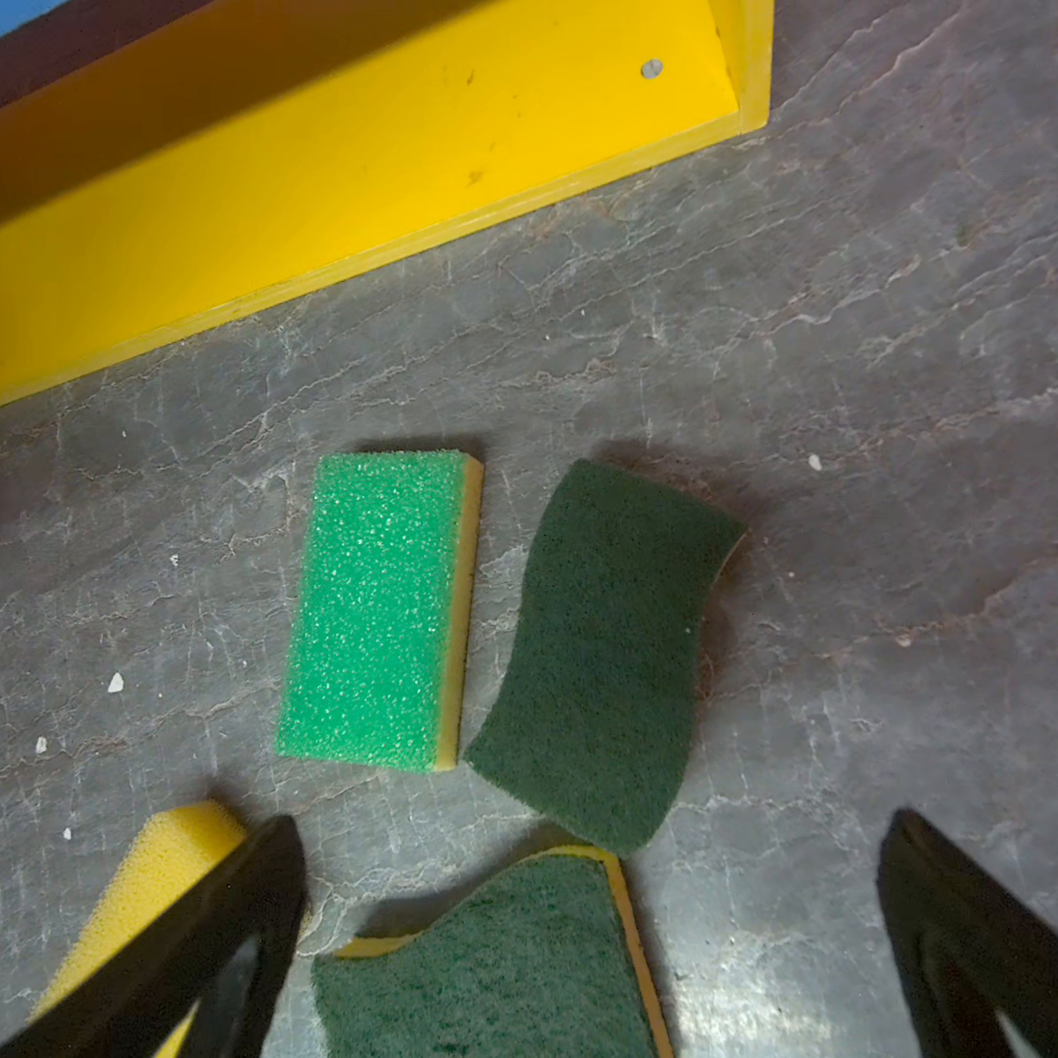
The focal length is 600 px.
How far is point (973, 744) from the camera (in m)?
0.188
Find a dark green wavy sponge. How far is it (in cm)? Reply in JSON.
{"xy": [584, 736], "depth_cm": 19.5}
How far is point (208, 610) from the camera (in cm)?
27.6
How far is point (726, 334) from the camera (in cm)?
23.9
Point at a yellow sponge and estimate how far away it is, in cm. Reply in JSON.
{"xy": [184, 839], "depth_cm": 22.6}
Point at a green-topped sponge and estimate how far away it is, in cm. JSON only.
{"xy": [373, 696], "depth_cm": 22.3}
